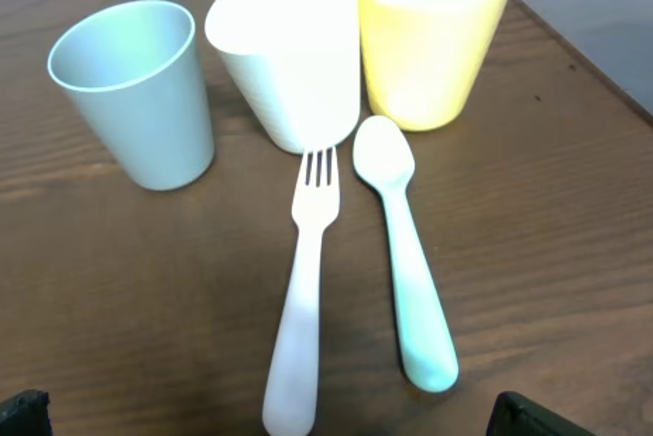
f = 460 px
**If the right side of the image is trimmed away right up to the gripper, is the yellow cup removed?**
yes

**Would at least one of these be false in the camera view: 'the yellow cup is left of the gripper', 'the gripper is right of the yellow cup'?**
yes

